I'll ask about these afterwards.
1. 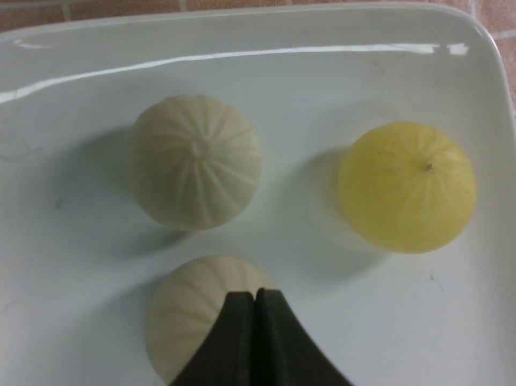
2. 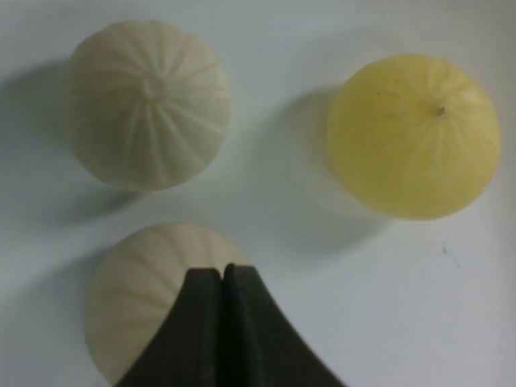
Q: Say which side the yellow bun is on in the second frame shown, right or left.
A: right
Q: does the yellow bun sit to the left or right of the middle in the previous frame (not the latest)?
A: right
